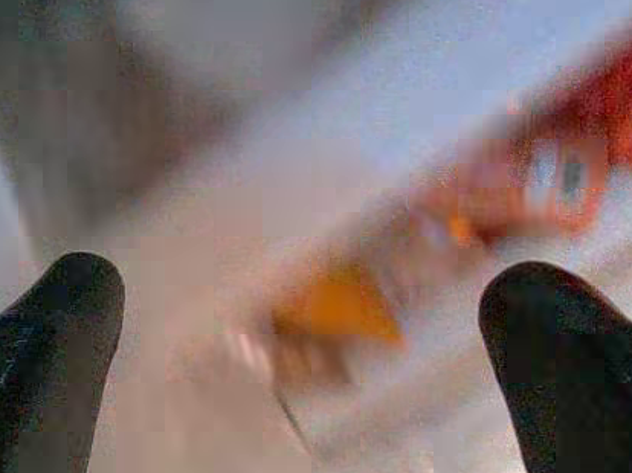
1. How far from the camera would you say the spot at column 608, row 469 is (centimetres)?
7.3 cm
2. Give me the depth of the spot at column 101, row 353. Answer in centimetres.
8.6 cm
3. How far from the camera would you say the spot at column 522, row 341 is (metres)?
0.092 m
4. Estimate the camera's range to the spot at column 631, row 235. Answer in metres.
0.329 m
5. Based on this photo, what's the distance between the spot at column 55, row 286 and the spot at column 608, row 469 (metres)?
0.073 m
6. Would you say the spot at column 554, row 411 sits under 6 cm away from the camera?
No
